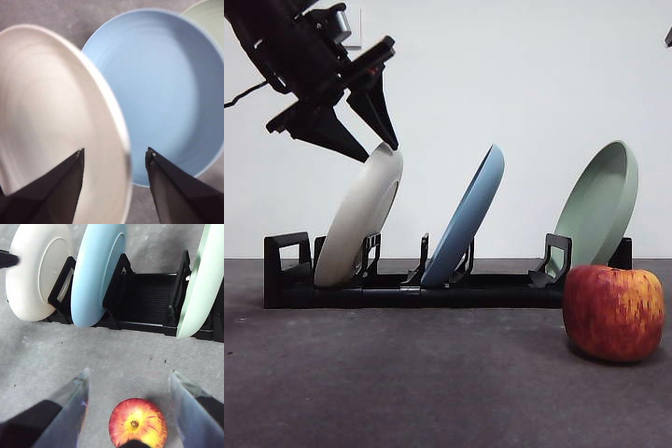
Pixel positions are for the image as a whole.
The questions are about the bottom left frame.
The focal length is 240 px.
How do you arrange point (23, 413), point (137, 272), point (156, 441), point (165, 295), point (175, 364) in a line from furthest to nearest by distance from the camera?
point (137, 272) > point (165, 295) > point (175, 364) > point (156, 441) > point (23, 413)

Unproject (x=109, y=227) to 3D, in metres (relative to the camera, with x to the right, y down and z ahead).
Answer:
(-0.003, -0.137, 0.305)

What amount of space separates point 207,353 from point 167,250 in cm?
23.7

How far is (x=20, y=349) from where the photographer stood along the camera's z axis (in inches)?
21.06

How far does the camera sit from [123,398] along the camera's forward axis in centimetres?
37.7

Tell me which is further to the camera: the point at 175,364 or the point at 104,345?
the point at 104,345

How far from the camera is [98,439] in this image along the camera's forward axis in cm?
36.8

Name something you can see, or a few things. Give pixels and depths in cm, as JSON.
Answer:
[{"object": "apple", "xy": [137, 423], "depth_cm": 29.5}]

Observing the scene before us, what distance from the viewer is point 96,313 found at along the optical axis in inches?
14.70

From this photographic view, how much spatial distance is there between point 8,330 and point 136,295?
0.321m

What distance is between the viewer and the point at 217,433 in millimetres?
69

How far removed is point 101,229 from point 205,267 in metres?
0.143

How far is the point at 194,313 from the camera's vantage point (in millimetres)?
240

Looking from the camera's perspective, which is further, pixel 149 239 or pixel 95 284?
pixel 149 239

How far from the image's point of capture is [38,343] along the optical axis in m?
0.516

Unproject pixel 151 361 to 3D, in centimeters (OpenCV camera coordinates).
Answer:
(6.2, 4.1, 38.3)

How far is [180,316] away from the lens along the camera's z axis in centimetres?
37.6

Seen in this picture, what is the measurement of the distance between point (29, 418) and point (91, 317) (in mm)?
285
